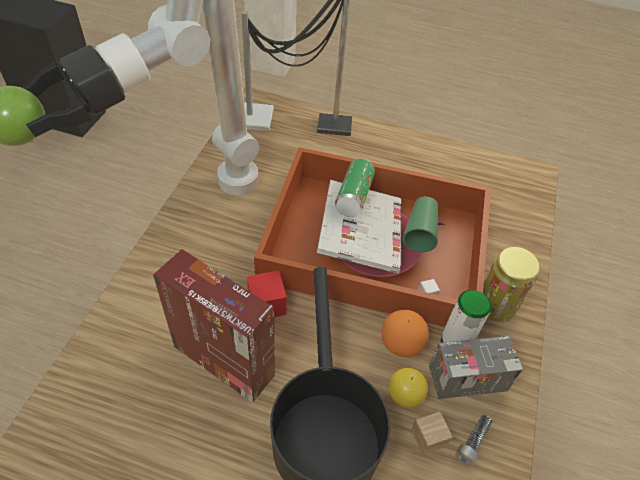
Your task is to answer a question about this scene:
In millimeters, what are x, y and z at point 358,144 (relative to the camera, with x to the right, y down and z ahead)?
(89, -220, 1317)

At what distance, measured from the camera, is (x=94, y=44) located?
269.4 cm

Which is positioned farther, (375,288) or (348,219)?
(348,219)

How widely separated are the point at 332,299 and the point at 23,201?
1.513 m

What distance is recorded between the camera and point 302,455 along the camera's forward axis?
2.831ft

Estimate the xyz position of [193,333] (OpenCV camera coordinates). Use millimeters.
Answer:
(-191, 141, 864)

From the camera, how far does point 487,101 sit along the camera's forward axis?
258.6 cm

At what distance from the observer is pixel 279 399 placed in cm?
83.3

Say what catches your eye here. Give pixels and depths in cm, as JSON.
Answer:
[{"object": "bolt", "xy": [473, 442], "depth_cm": 86.9}, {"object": "can", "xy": [467, 317], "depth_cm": 89.0}]

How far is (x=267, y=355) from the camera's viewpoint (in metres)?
0.859

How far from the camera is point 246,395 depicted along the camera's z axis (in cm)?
90.8

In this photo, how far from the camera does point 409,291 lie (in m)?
0.976

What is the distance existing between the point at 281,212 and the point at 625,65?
8.151 ft

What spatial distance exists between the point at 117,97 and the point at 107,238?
1257 mm

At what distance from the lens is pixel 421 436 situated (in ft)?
2.827

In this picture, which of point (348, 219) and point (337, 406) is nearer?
point (337, 406)

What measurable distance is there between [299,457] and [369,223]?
1.439ft
